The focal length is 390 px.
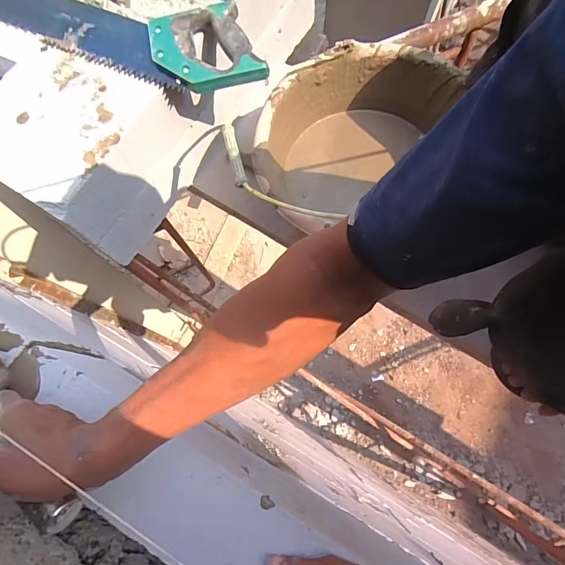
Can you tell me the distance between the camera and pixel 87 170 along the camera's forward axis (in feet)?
1.553

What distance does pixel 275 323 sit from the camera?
0.281 meters

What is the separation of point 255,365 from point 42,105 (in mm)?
459

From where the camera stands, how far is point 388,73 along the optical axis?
1.718ft

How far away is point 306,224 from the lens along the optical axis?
45.1 centimetres

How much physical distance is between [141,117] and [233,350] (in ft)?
1.207

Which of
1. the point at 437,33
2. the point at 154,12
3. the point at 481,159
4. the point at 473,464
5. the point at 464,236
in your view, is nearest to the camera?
the point at 481,159

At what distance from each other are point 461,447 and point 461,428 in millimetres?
91

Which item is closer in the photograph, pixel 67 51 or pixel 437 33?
pixel 67 51

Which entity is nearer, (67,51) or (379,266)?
(379,266)

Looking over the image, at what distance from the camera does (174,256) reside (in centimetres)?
212.0

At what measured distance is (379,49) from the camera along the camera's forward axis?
50.3 centimetres

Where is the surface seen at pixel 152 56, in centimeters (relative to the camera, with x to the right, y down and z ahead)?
(-16.1, -27.9, 48.8)

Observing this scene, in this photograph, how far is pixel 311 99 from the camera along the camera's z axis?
53.8 centimetres

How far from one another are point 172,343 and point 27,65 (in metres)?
1.288

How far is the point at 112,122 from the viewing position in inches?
19.25

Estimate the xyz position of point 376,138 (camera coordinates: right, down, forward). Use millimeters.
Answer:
(139, -211, 581)

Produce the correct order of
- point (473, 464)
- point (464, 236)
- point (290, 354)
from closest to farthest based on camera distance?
point (464, 236) → point (290, 354) → point (473, 464)

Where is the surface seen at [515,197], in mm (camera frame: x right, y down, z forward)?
(110, -40, 187)

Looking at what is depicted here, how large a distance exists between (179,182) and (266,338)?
0.456m

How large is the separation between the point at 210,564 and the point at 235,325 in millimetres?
246

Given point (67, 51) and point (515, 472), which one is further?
point (515, 472)

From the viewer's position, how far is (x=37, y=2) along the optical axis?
518 mm
